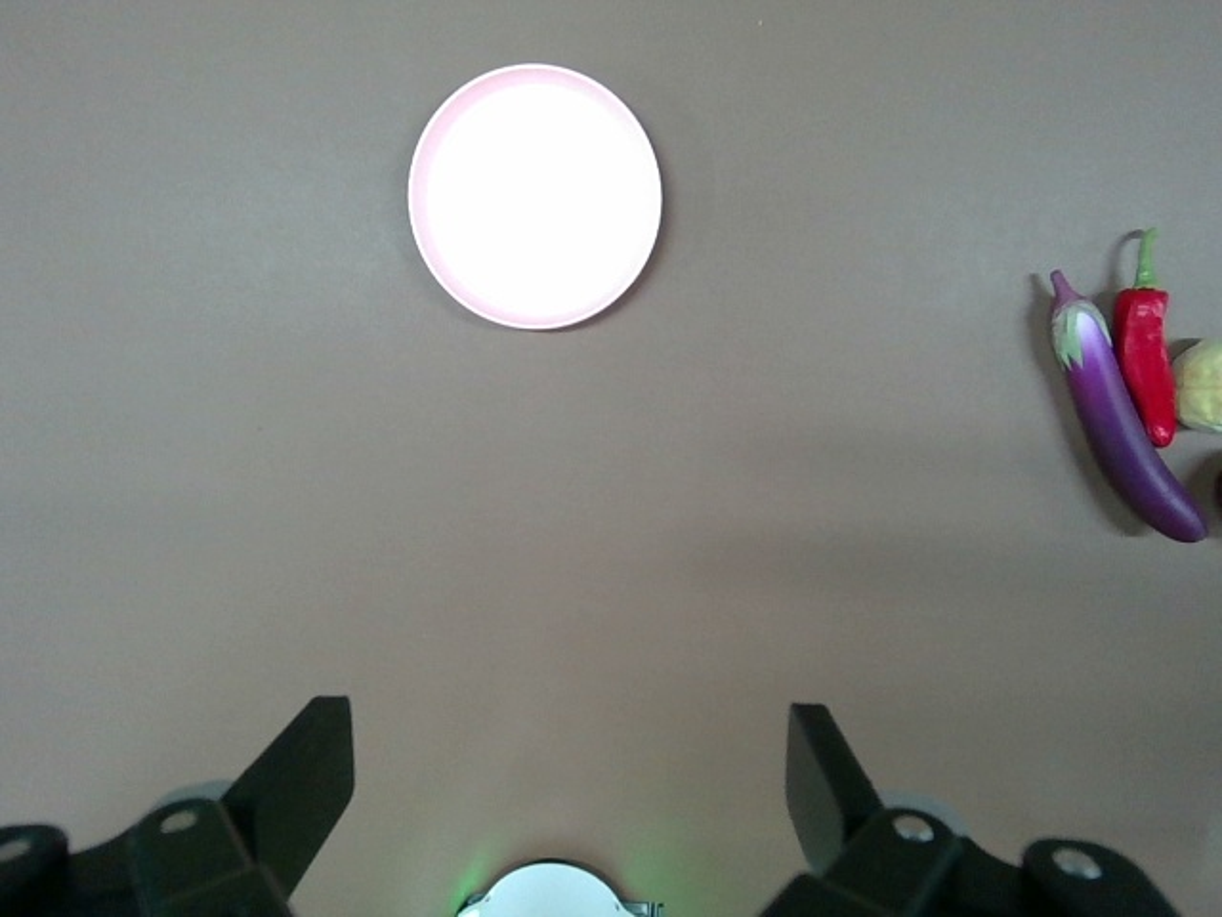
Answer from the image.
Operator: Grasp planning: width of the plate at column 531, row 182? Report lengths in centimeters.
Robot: 20.0cm.
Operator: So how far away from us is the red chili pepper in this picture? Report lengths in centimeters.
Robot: 58.1cm.
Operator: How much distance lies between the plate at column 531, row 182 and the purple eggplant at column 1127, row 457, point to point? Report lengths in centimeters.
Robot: 52.9cm.
